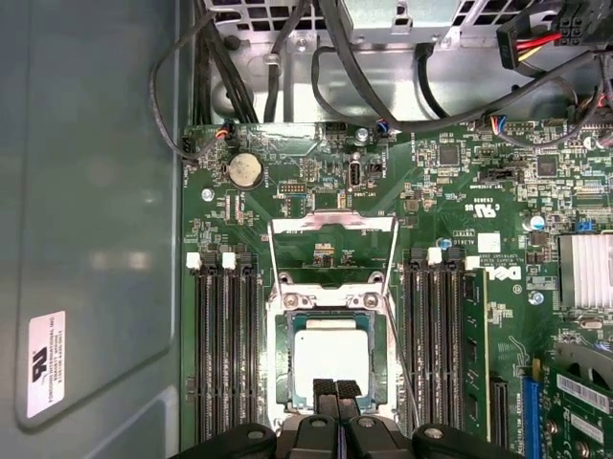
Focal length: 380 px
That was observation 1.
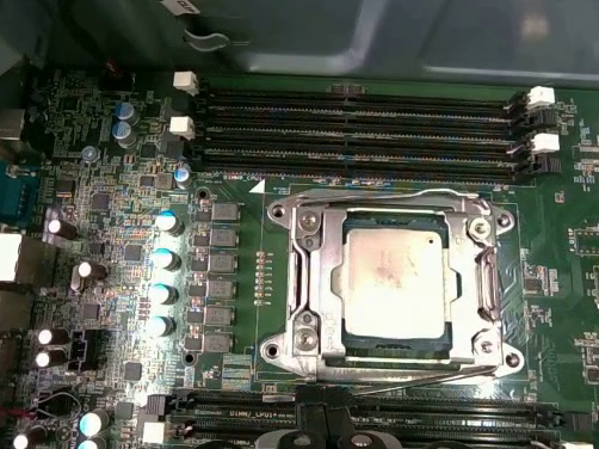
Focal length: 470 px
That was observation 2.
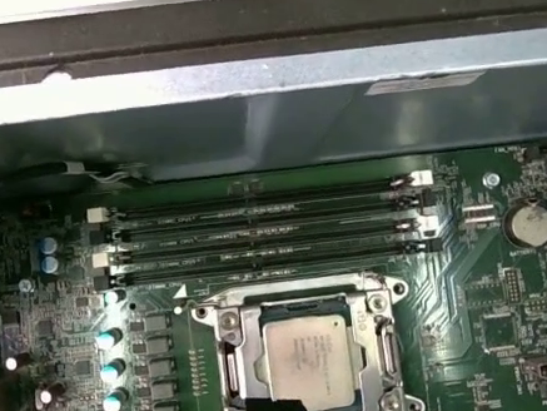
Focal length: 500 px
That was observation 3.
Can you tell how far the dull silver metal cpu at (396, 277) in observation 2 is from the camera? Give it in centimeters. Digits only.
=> 18.6
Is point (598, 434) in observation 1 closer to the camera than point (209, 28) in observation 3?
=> no
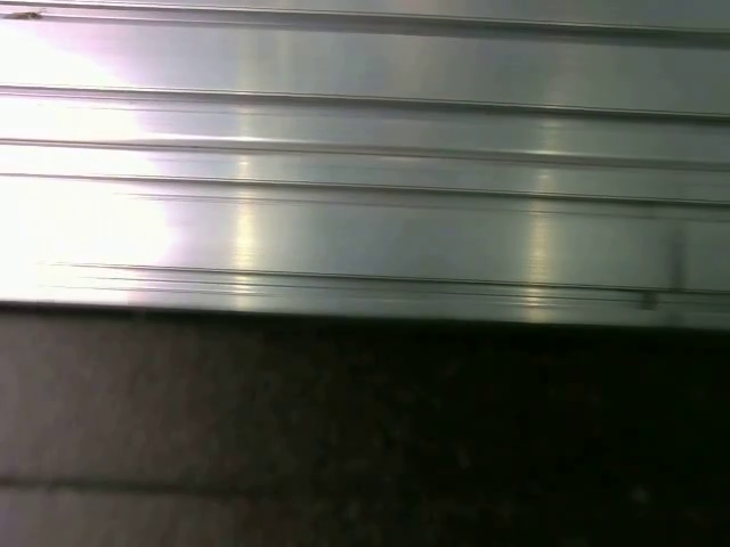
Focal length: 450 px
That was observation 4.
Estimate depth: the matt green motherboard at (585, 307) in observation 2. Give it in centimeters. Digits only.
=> 19.5
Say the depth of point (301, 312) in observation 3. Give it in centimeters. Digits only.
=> 23.2
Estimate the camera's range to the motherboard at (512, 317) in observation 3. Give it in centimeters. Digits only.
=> 24.3
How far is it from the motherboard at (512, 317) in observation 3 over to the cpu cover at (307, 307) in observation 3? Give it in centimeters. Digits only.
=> 9.9
